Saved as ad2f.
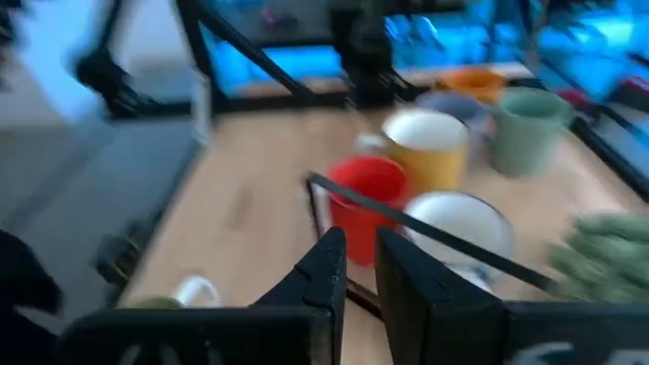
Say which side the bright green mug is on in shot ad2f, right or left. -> Right.
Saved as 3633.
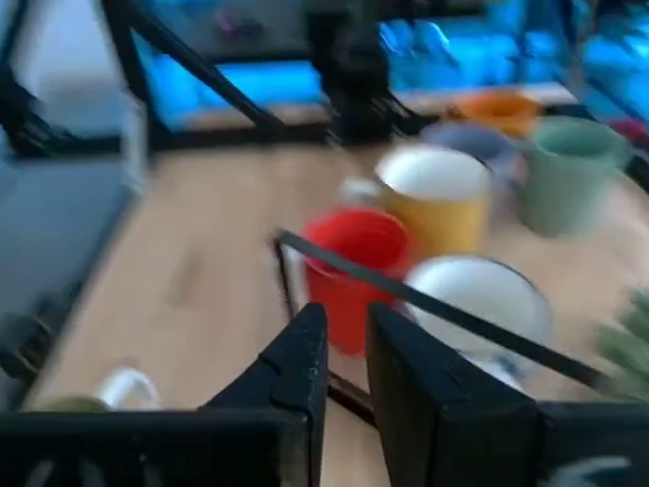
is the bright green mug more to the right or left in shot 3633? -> Right.
